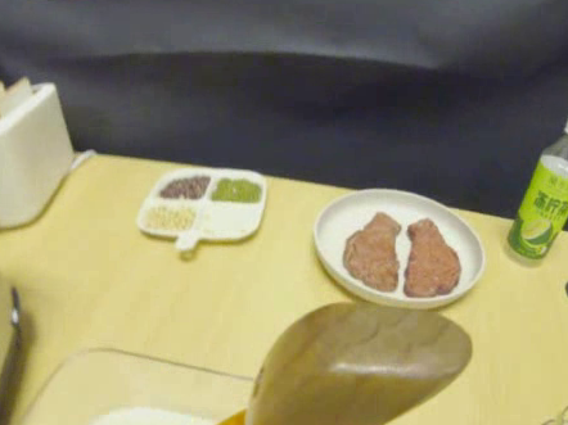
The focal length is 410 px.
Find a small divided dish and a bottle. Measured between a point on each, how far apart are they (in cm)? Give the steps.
Small divided dish: at (213, 212), depth ≈ 53.1 cm
Bottle: at (562, 167), depth ≈ 38.0 cm
Offset across the image ≈ 41.0 cm
Depth offset = 53.1 - 38.0 = 15.1 cm
Distance = sqrt(offset across the image^2 + depth offset^2) = sqrt(41.0^2 + 15.1^2) = 43.7 cm
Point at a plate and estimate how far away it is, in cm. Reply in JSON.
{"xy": [345, 216], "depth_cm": 52.5}
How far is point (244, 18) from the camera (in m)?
0.567
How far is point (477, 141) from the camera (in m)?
0.638
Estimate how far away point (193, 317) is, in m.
0.406
